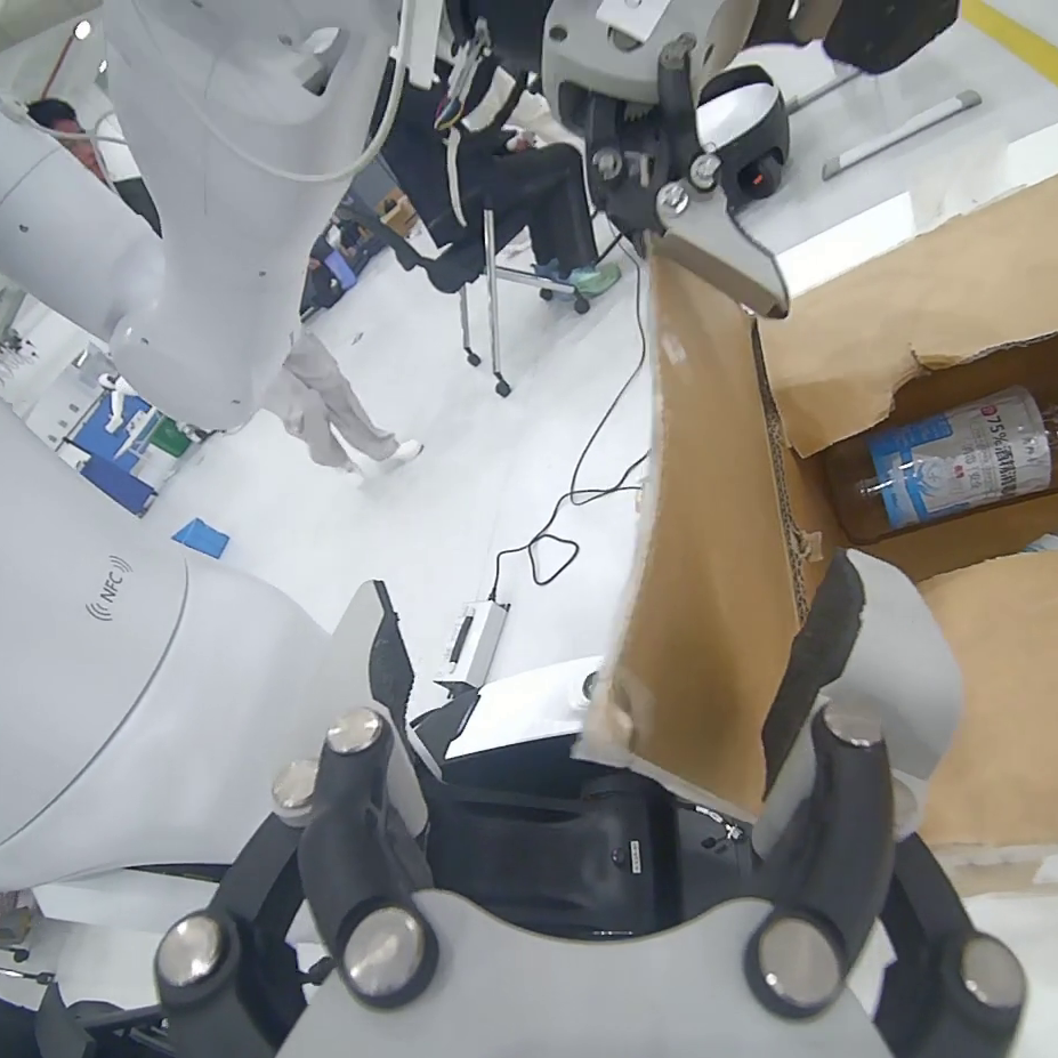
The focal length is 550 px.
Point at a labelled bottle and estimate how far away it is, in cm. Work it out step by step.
Location: (1017, 441)
Endpoints: (983, 399), (1011, 498)
Apparent size = √((1011 − 983)² + (498 − 399)²) = 103 px
True size ≈ 6.1 cm
Depth = focal length × true size ÷ apparent size = 550 × 6.1 ÷ 103 = 32.6 cm
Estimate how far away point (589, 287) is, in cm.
216.4
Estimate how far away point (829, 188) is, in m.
1.718
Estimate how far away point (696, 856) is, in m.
0.714
